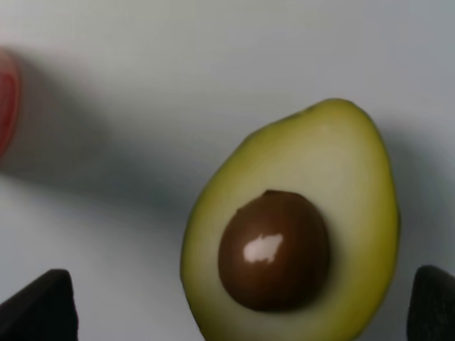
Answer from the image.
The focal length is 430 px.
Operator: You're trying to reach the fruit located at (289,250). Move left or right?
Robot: Right.
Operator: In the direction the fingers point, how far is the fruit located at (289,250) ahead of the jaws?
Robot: About 0.011 meters.
